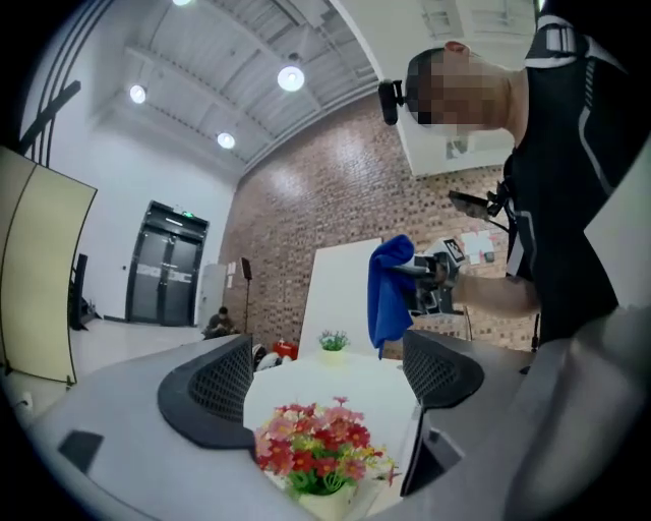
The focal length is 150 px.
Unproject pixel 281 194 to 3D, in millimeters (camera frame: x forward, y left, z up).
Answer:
(2990, 1008, 1343)

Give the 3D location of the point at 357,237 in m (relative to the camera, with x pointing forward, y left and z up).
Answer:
(1.830, -0.334, 0.263)

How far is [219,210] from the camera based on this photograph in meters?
4.328

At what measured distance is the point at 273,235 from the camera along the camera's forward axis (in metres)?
2.772

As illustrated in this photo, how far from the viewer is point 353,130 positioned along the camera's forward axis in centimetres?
236.0

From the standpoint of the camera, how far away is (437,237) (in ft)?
4.379

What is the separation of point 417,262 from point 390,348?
137.1cm

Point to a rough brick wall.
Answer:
(336,205)

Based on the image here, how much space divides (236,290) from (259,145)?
15.496 feet

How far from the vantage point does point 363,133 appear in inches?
86.57

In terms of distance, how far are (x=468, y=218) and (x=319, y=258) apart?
68.50 inches

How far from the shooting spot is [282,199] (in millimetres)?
2908

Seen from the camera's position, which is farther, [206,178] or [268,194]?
[206,178]

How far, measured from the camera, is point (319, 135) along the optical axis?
113.07 inches

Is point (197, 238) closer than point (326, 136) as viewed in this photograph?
No

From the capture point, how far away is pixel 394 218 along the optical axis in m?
1.628

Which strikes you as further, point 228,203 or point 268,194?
point 228,203

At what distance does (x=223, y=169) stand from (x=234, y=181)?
607 millimetres
